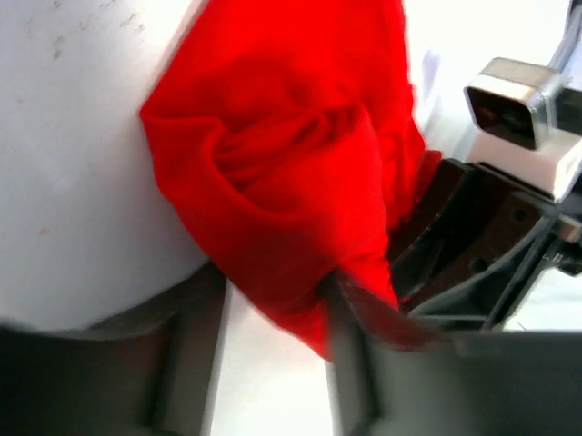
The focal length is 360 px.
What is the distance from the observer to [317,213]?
114 millimetres

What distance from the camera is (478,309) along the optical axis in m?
0.215

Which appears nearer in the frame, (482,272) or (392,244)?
(482,272)

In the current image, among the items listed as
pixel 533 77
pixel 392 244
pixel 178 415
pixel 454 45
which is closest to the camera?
pixel 178 415

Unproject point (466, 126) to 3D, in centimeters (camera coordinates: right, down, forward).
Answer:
(16.4, -8.7, 32.9)

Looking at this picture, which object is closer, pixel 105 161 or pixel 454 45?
pixel 105 161

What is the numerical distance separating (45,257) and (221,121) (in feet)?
0.217

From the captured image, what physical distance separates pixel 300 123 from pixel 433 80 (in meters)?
0.175

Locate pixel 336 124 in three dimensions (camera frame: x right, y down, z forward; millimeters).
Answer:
(17, -34, 125)

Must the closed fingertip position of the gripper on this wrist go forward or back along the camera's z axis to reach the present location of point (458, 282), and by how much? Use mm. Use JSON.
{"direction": "forward", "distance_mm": 45}

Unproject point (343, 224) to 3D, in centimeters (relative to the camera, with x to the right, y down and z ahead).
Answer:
(1.8, 0.1, 12.0)

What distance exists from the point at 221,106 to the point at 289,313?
0.078 metres

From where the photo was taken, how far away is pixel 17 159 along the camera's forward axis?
0.089 meters

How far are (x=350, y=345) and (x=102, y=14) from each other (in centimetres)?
10.6

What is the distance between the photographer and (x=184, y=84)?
11.1 centimetres

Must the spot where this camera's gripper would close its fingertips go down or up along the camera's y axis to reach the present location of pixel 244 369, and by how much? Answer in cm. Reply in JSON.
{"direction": "down", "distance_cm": 6.2}

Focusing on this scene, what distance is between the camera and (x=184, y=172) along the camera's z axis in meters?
0.109

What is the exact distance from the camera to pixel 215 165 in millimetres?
108

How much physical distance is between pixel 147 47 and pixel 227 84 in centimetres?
2.7

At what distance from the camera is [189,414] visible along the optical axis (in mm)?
97

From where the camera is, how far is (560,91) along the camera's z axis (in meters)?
0.172

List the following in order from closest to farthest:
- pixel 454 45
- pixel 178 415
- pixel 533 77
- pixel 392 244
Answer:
1. pixel 178 415
2. pixel 533 77
3. pixel 392 244
4. pixel 454 45

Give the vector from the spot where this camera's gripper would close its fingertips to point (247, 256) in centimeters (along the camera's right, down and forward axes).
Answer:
(-0.8, -0.6, -3.1)

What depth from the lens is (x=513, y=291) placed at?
213mm

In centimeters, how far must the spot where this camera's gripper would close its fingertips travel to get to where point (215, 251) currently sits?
3.6

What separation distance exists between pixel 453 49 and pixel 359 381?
263 mm

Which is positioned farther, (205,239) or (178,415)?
(205,239)
